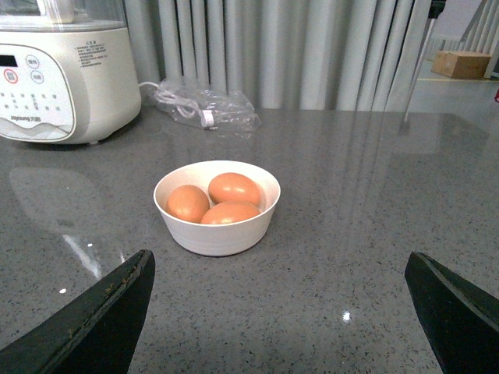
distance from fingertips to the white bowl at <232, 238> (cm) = 16.5
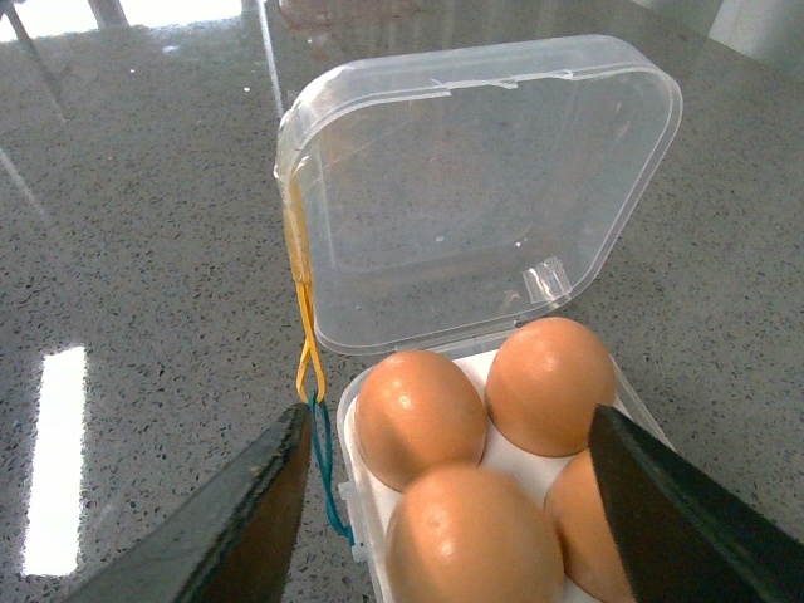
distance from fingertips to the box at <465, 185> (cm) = 7.4
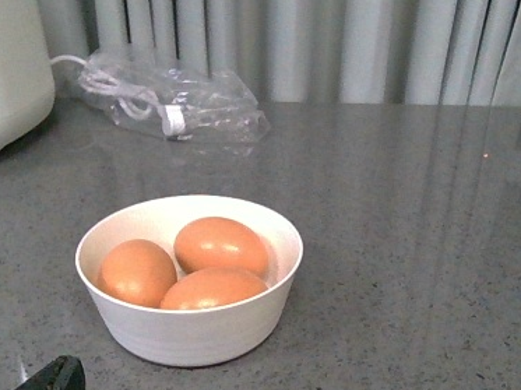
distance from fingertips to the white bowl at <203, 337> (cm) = 16.6
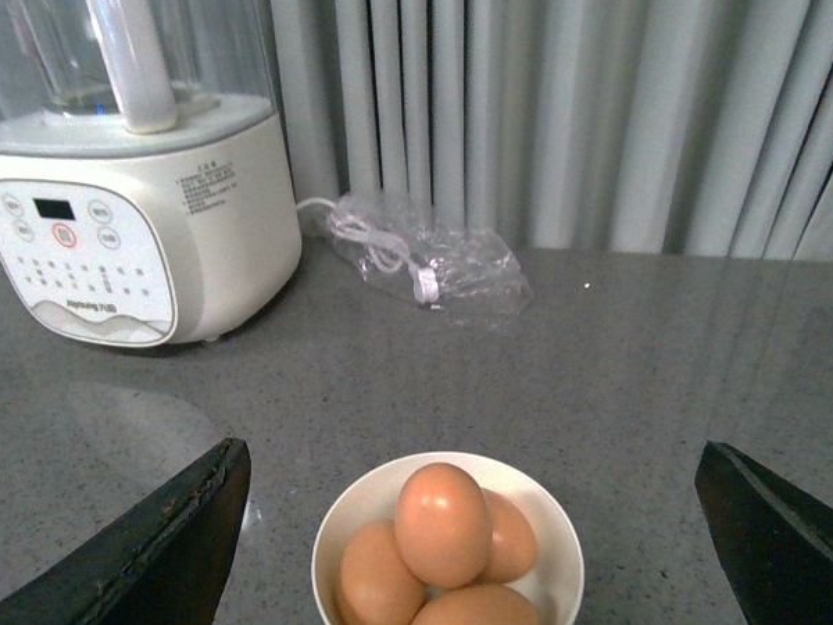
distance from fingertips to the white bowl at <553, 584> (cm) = 18.7
